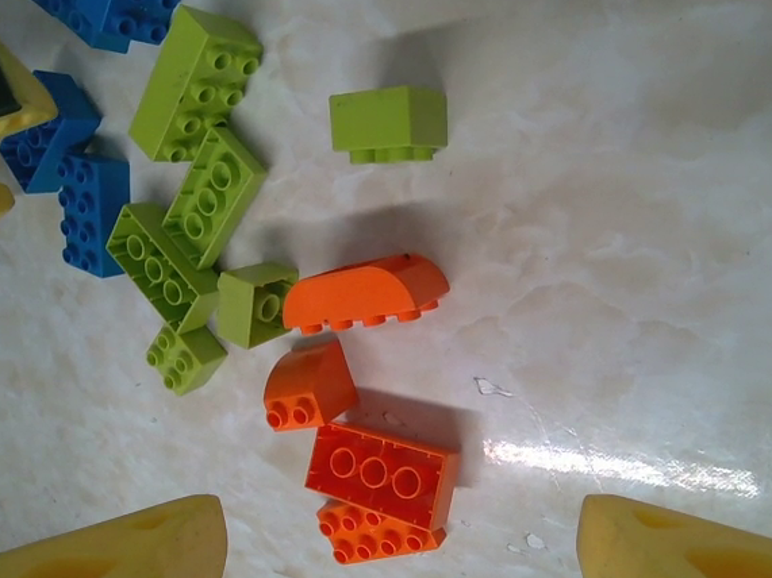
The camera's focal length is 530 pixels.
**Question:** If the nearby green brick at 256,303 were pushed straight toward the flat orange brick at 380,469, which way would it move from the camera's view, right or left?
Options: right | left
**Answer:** right

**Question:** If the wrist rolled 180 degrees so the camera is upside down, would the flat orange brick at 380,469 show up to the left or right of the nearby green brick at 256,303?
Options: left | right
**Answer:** left

